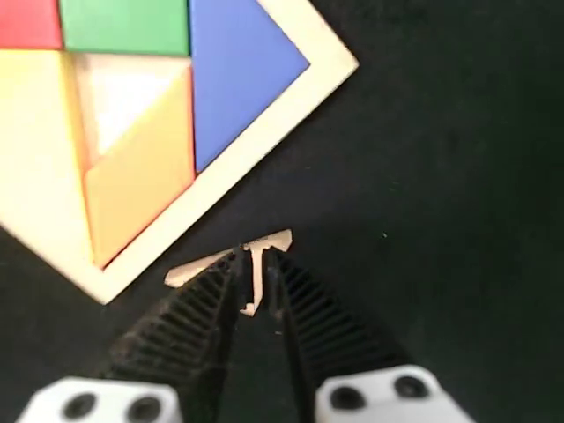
need distance the spot at pixel (159, 398) to the spot at pixel (448, 145)
Measure in inches. Roughly is fine.
Answer: 5 inches
Out of the spot at pixel (549, 167) and the spot at pixel (159, 398), which one is the farther away?
Answer: the spot at pixel (549, 167)
Depth of the spot at pixel (448, 145) from the viewer in inches? Roughly is fine.
Answer: 6 inches
Estimate the camera's range to the spot at pixel (434, 48). Measure in inches. Roughly is fine.
Answer: 5 inches
Say the depth of the spot at pixel (386, 307). Measure in inches. Roughly is fine.
Answer: 7 inches
Estimate the distance that separates the spot at pixel (386, 307) and the spot at pixel (549, 167). Measure in inches. Roughly is fine.
Answer: 3 inches
